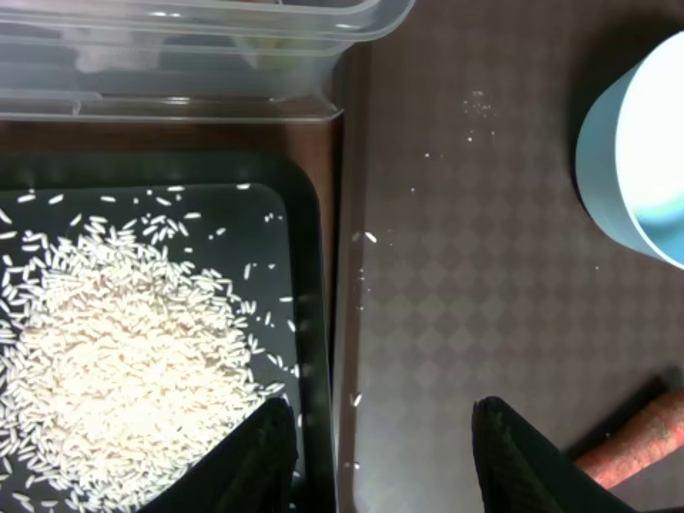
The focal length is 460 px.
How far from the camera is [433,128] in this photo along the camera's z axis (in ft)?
0.766

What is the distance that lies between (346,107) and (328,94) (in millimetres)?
11

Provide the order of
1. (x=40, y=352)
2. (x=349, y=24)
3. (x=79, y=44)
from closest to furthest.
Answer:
1. (x=349, y=24)
2. (x=79, y=44)
3. (x=40, y=352)

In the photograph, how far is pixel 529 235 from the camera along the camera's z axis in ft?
0.808

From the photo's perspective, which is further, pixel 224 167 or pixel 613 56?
pixel 613 56

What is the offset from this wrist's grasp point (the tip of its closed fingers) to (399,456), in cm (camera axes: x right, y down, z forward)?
(2.4, 7.1, 14.5)

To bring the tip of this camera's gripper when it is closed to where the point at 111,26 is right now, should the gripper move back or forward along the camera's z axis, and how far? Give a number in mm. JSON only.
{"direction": "forward", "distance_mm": 25}

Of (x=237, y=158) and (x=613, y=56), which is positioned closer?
(x=237, y=158)

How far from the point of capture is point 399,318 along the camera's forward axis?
236 mm

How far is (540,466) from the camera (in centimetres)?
6.2

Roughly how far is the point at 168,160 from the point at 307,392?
0.412ft

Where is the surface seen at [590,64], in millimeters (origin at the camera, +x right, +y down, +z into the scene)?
(140, -108, 248)

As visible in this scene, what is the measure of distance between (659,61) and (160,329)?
0.275 meters

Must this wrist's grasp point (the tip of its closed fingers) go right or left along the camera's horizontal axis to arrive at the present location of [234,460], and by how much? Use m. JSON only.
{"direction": "left", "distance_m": 0.022}

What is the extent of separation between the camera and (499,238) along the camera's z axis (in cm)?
24.3

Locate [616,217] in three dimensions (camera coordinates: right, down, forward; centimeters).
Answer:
(14.0, -2.0, 22.5)

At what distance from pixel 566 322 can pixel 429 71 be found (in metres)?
0.157

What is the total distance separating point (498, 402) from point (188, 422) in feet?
0.570

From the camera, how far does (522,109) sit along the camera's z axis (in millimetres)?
242

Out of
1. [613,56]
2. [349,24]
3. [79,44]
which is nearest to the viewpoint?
[349,24]

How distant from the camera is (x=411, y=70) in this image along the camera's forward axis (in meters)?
0.230

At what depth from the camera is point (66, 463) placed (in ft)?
0.694

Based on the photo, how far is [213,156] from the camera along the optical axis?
0.699 ft

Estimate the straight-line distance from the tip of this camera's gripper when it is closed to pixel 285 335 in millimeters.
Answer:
135

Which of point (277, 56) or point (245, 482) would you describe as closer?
point (245, 482)

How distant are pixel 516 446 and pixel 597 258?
0.736ft

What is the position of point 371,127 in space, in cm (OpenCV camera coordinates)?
(1.5, -6.3, 22.8)
